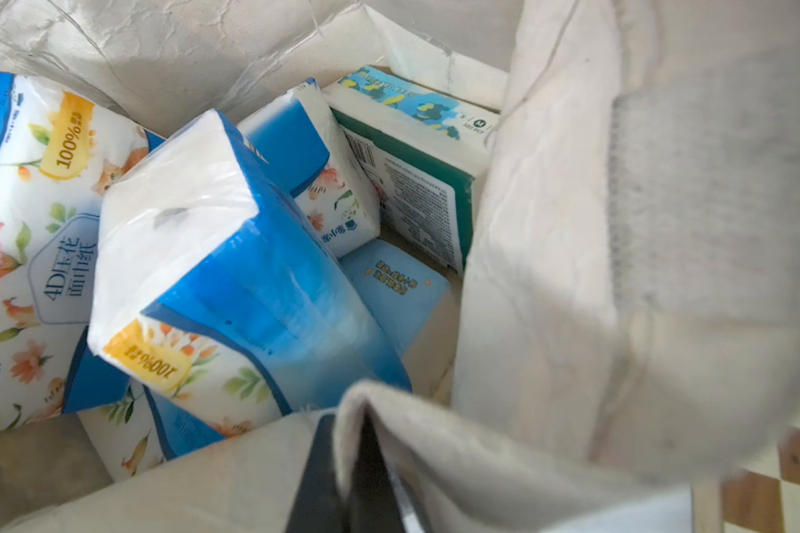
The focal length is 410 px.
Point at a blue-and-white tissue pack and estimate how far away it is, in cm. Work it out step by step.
Pixel: (296, 136)
Endpoints: (274, 100), (365, 242)
Apparent size = sqrt((365 - 274)**2 + (242 - 100)**2) = 169 px
Physical size ~ 9.1 cm
Depth = focal length * physical size / apparent size = 410 * 9.1 / 169 = 22.1 cm
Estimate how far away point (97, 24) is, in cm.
19.6
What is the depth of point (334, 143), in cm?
22.6
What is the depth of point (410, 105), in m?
0.230
